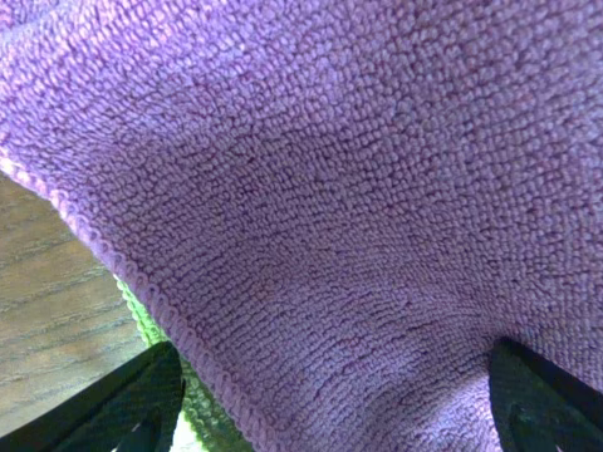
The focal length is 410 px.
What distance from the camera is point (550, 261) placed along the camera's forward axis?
0.210ft

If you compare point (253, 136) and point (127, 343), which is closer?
point (253, 136)

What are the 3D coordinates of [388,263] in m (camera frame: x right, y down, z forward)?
(0.017, 0.007, 0.076)

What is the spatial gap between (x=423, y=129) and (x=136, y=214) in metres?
0.051

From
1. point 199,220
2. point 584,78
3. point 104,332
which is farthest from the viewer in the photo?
point 104,332

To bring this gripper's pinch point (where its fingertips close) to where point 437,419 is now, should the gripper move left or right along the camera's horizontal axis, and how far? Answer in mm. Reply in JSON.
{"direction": "right", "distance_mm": 25}

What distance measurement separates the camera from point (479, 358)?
0.085 meters

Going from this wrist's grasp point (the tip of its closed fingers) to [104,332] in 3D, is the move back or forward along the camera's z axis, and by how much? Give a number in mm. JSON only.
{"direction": "forward", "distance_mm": 22}

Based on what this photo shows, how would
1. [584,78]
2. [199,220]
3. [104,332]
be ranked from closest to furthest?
1. [584,78]
2. [199,220]
3. [104,332]

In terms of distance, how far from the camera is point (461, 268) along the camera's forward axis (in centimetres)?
7.1

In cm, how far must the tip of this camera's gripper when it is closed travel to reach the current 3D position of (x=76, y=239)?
7.7

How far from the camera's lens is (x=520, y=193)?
0.193 ft

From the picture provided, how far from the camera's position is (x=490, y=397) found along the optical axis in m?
0.086

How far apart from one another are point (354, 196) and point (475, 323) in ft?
0.126

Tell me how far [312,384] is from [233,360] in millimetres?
17

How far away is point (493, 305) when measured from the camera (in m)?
0.075

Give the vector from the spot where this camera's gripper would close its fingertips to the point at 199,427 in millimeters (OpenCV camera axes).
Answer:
(-30, 13, 2)

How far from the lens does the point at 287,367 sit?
83 mm

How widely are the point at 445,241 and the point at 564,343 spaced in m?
0.033

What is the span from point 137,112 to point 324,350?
0.057 m

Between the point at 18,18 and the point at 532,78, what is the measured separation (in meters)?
0.087

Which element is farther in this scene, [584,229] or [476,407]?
[476,407]

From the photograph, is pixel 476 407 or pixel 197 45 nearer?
pixel 197 45

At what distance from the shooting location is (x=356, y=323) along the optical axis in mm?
84

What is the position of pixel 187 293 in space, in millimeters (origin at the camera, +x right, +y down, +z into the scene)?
(-21, 13, 79)

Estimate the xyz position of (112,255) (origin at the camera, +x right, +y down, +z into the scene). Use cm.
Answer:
(-3.4, 0.5, 7.5)

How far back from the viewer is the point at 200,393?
94mm
